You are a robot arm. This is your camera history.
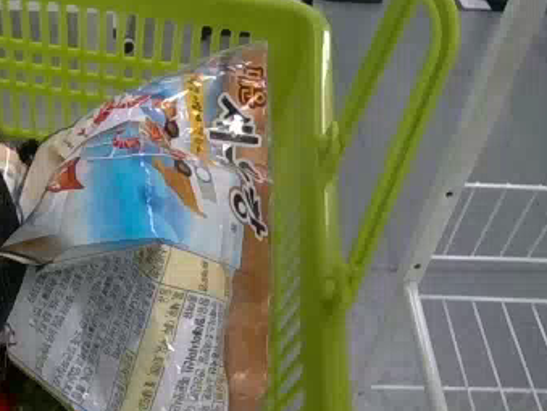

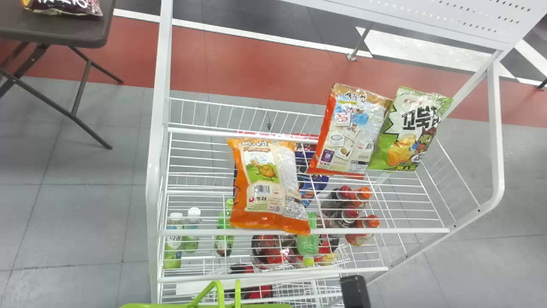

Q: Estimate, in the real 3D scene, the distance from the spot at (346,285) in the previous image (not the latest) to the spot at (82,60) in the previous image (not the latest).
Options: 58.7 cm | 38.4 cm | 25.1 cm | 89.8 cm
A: 25.1 cm
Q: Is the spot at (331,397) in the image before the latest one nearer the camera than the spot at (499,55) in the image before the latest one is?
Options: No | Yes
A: Yes
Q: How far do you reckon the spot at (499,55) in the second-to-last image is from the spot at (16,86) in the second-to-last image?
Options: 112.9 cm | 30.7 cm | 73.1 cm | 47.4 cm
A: 30.7 cm
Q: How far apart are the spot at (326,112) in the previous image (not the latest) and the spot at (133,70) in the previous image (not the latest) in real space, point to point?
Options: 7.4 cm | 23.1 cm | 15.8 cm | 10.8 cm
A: 15.8 cm
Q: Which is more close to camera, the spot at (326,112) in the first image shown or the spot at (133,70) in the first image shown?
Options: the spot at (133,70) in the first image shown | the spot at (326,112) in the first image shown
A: the spot at (326,112) in the first image shown
